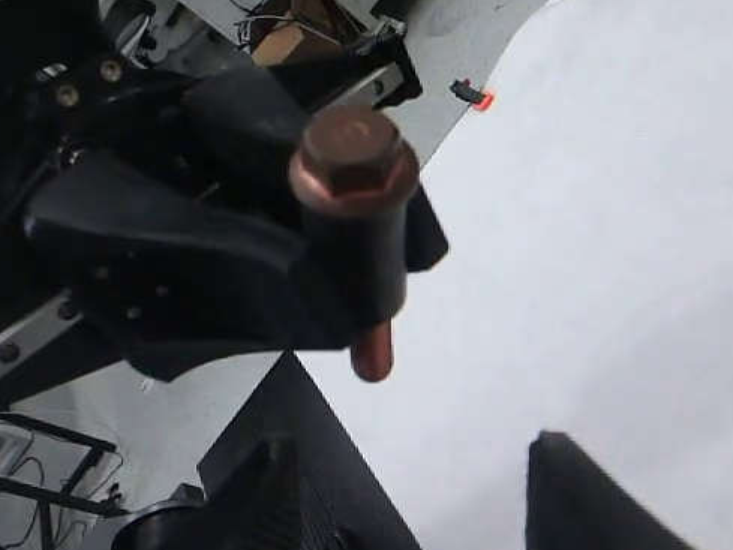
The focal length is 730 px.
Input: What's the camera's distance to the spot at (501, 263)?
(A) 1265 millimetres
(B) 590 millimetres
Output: (B) 590 millimetres
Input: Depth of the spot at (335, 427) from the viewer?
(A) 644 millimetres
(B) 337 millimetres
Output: (A) 644 millimetres
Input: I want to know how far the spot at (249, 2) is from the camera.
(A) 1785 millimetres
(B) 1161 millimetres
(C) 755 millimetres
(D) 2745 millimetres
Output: (D) 2745 millimetres
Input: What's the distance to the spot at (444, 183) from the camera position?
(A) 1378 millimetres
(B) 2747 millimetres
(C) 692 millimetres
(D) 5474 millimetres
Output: (C) 692 millimetres
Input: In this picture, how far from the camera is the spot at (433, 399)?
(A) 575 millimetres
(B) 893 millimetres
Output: (A) 575 millimetres
